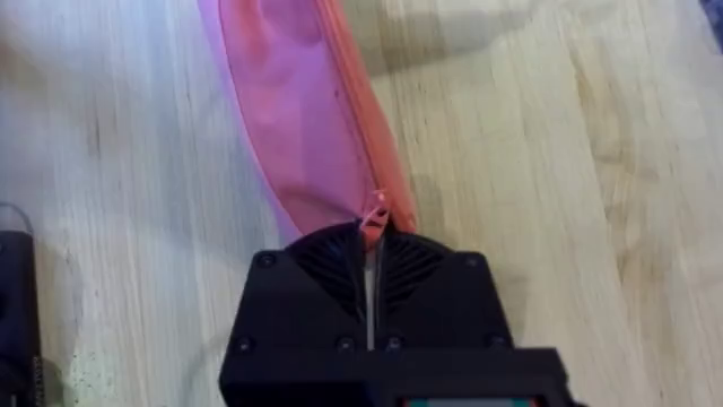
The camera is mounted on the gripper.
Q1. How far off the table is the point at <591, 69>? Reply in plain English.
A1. Its height is 0 mm.

